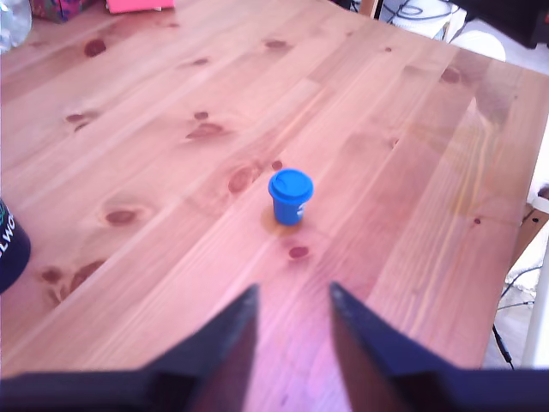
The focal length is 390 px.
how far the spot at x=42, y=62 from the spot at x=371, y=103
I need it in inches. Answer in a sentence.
As the crow flies, the spot at x=42, y=62 to the spot at x=371, y=103 is 15.6 in.
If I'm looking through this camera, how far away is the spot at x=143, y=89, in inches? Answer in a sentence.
The range from the camera to the spot at x=143, y=89 is 17.5 in.
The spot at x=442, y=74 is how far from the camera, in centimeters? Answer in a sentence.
From where the picture was taken, the spot at x=442, y=74 is about 49.9 cm away.
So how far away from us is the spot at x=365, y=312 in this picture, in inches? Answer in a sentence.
The spot at x=365, y=312 sits 4.1 in from the camera.
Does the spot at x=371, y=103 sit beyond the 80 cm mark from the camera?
Nope
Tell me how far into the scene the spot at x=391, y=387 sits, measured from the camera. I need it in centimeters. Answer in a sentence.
The spot at x=391, y=387 appears at a camera distance of 6.9 cm.
